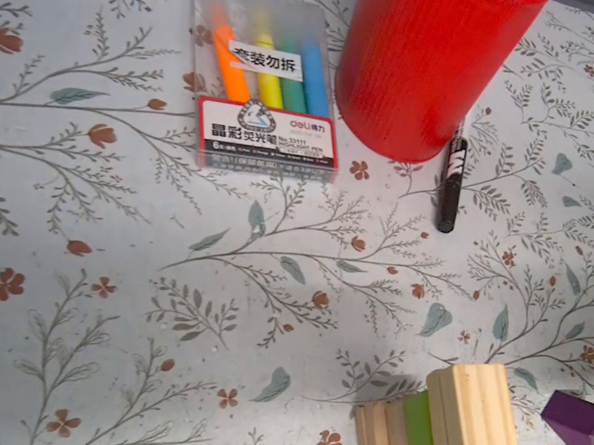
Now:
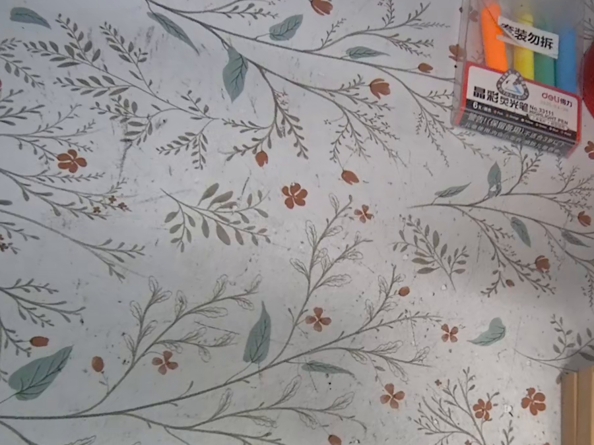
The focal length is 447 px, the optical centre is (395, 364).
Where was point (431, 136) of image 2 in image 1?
[175, 183]
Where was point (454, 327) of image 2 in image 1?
[232, 390]
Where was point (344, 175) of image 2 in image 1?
[71, 246]
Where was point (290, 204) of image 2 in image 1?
[3, 295]
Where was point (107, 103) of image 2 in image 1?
out of view
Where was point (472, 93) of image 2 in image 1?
[211, 132]
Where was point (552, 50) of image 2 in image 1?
[295, 73]
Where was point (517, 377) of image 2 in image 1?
[309, 423]
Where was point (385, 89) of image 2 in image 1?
[110, 136]
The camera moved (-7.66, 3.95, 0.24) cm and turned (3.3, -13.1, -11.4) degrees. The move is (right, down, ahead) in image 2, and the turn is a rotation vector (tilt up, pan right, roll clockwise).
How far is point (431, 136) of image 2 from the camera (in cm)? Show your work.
In image 1: (175, 183)
Lens distortion: small, but non-square pixels can throw off triangulation
Depth by eye: about 32.1 cm
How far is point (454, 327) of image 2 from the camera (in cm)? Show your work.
In image 1: (232, 390)
Lens distortion: small
With the camera's turn undone = (232, 390) rotated by (-3.3, 13.1, 11.4) degrees = (335, 392)
Parallax in x = 335 - 454 = -119 px
Pixels from centre = 335 - 395 = -60 px
Depth = (focal length * move right - pixels from centre * move ahead) / parallax = (447 * (-7.66) - (-60) * 0.24) / (-119) = (-3424.02 - (-14.4)) / (-119) = -3409.62 / (-119) = 28.7 cm
